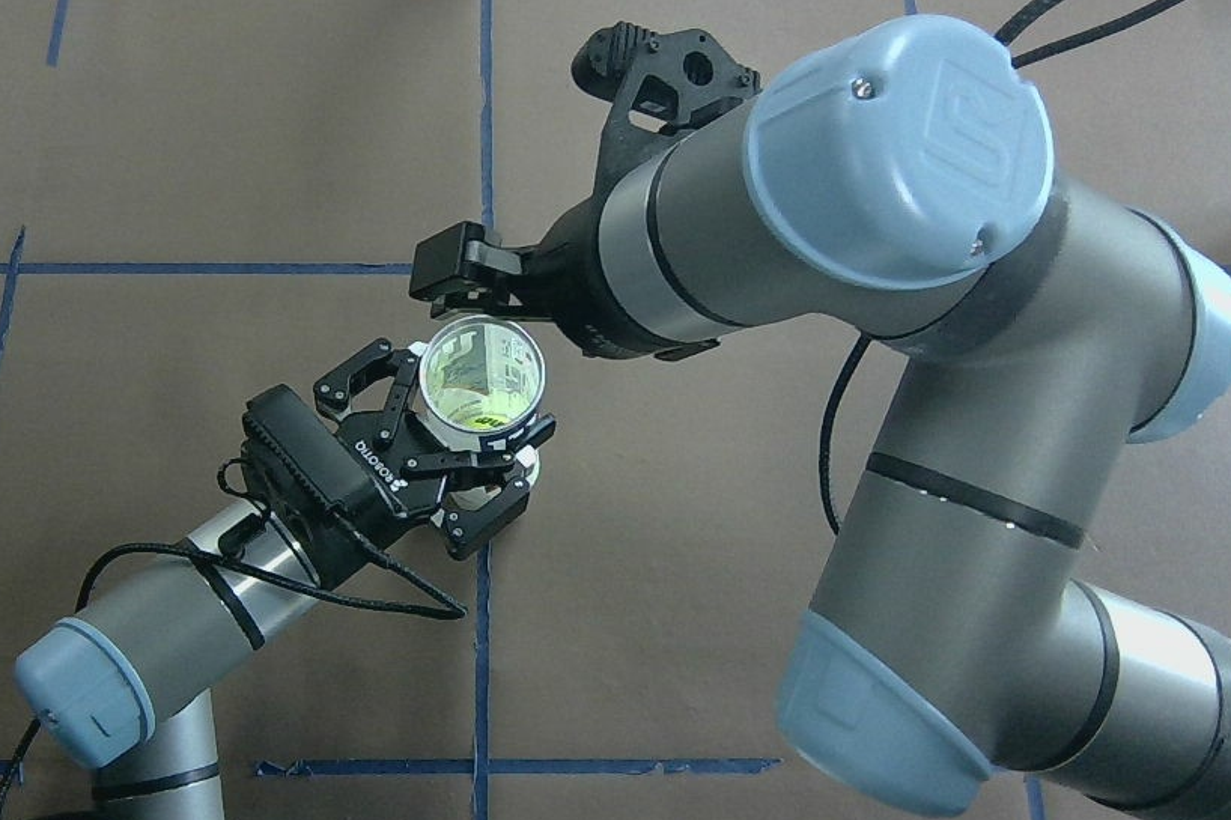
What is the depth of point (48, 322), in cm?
87.5
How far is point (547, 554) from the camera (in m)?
0.817
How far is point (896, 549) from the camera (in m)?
0.352
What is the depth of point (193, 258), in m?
0.899
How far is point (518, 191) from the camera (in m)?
0.926
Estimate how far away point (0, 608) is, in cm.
79.3
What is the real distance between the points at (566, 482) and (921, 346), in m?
0.491
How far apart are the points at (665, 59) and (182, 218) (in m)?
0.590
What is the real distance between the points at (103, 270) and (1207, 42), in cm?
102.6
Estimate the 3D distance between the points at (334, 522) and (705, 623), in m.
0.369
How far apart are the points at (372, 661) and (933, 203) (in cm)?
59.7
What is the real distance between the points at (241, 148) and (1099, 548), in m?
0.785
